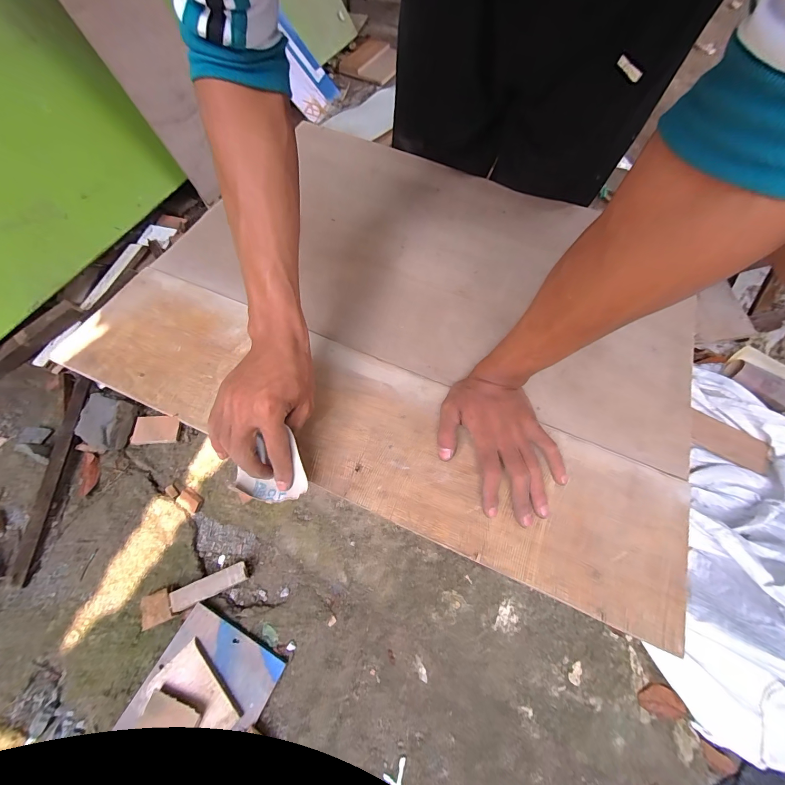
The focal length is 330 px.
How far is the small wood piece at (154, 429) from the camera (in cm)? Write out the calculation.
Opposite edges: (133, 431), (179, 429)
Real size ≈ 12.9 cm
Size in pixels = √((179 − 133)² + (431 − 429)²) = 46 px
Depth = focal length × real size / size in pixels = 330 × 12.9 / 46 = 92.5 cm
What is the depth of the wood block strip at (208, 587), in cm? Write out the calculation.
Opposite edges: (169, 605), (247, 570)
Real size ≈ 19.9 cm
Size in pixels = √((247 − 169)² + (605 − 570)²) = 85 px
Depth = focal length × real size / size in pixels = 330 × 19.9 / 85 = 77.3 cm
